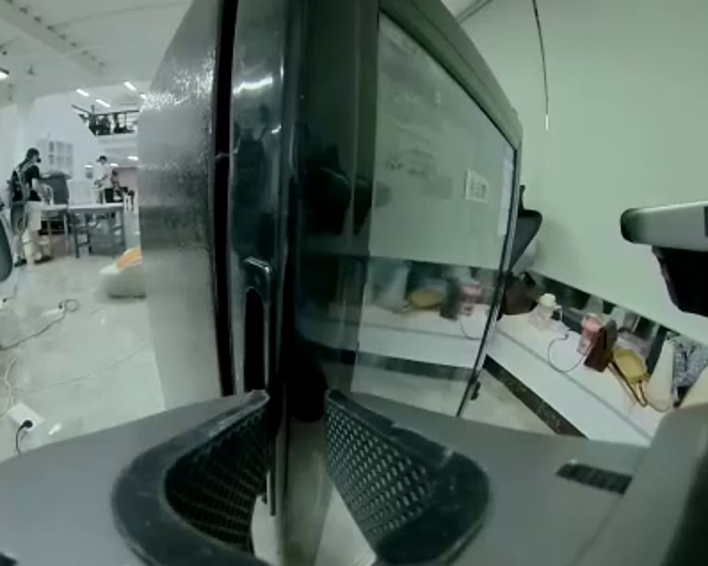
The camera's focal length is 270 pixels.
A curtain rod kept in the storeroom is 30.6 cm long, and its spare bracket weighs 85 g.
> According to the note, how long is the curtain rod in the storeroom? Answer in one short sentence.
The curtain rod is 30.6 cm long.
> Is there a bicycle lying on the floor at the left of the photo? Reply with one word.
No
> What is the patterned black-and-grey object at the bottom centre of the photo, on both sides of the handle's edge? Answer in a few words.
The gripper's two fingers
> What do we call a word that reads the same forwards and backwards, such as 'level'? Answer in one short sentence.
It is called a palindrome.
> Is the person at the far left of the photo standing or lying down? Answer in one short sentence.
The person is standing.
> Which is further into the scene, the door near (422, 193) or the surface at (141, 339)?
the surface at (141, 339)
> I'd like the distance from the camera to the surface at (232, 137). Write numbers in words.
nine centimetres
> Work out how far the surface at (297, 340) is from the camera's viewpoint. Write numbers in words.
nine centimetres
